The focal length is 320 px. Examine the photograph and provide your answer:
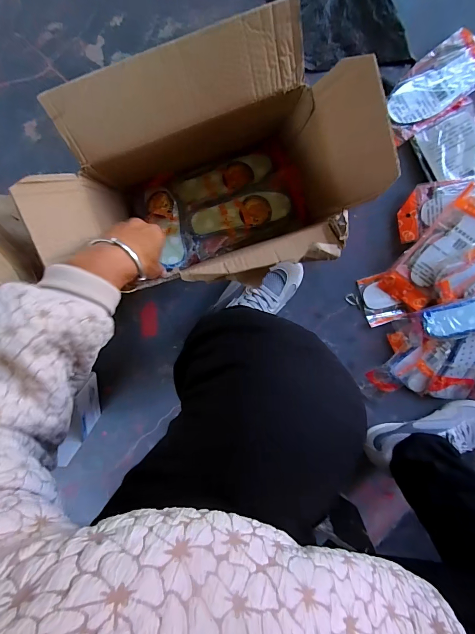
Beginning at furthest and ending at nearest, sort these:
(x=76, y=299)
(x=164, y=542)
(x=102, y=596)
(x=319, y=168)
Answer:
(x=319, y=168) > (x=76, y=299) > (x=164, y=542) > (x=102, y=596)

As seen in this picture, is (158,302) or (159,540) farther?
(158,302)

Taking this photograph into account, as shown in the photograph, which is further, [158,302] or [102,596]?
[158,302]

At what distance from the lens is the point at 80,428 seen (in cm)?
54.7

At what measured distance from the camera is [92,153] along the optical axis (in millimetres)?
362

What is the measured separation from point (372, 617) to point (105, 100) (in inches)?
18.12

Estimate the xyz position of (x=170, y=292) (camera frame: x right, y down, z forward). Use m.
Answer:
(-0.126, -0.048, 0.603)

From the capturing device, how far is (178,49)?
0.320m

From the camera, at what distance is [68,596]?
0.347 ft

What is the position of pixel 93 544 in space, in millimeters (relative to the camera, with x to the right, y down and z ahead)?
(-55, 86, 126)

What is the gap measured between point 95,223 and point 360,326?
478mm

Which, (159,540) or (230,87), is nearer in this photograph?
(159,540)

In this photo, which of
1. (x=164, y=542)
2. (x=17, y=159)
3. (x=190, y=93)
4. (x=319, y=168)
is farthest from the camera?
(x=17, y=159)

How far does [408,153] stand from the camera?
0.545 m

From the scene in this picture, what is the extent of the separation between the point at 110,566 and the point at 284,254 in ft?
1.063

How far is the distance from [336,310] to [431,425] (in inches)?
10.66

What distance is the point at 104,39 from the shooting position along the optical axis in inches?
20.49

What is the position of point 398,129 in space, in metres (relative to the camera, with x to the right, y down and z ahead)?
(0.268, -0.314, 0.532)

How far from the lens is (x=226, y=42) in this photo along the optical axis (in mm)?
324

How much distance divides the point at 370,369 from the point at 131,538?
57.0 cm

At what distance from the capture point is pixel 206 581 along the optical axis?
12.6cm

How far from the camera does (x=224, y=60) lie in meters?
0.334

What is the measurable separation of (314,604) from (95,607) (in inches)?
3.67
